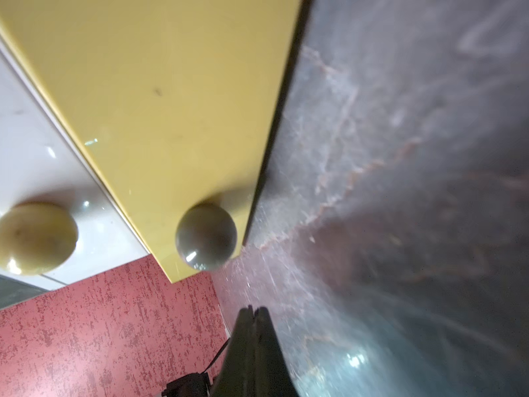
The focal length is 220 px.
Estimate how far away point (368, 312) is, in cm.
7.3
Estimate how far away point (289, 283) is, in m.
0.128
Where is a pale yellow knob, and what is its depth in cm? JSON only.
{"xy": [32, 240], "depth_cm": 8.8}
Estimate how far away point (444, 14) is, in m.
0.036
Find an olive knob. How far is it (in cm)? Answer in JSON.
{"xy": [206, 229], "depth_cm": 9.5}
